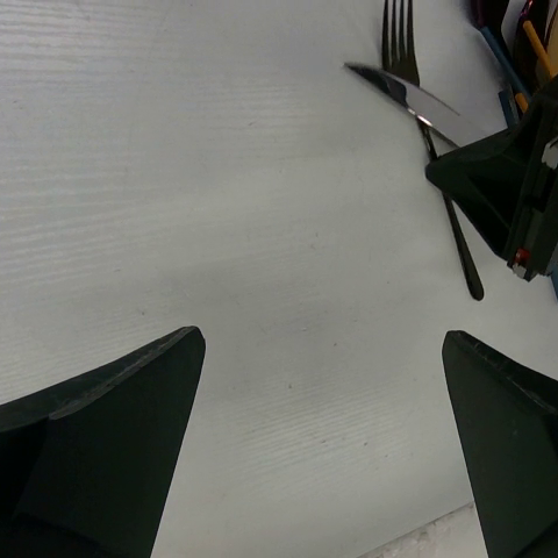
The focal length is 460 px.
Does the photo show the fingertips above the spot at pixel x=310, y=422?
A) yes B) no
A
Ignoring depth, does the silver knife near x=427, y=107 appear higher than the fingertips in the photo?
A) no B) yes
B
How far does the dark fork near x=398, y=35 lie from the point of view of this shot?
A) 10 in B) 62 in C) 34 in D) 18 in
A
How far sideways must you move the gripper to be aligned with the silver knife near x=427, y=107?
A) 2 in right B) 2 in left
A
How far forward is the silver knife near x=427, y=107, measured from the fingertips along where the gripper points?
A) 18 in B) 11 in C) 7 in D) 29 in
C
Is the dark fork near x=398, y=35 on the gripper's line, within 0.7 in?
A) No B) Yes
A
